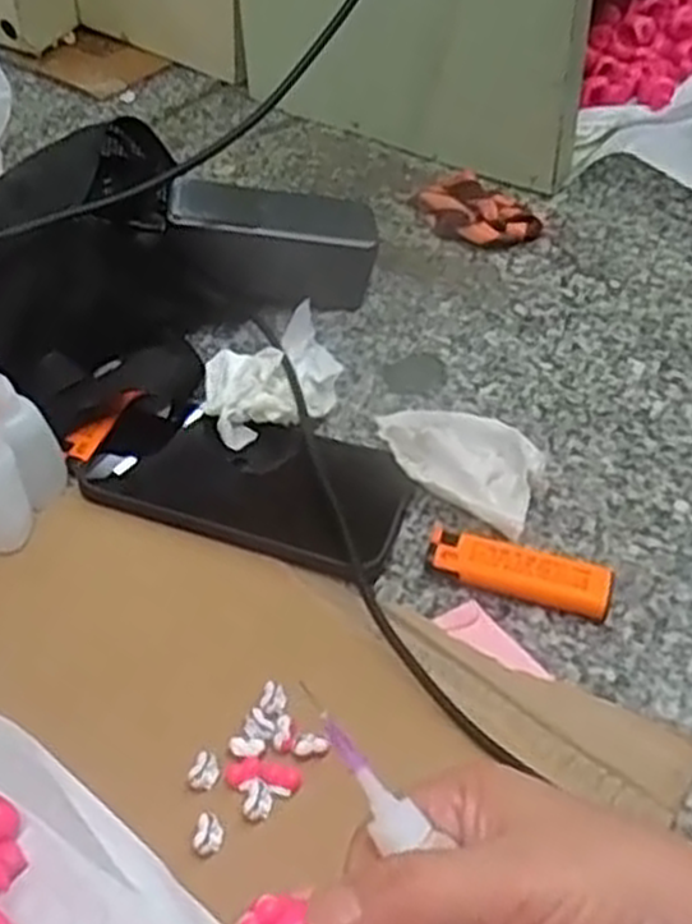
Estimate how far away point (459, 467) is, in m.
0.492
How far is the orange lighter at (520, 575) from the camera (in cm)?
45.3
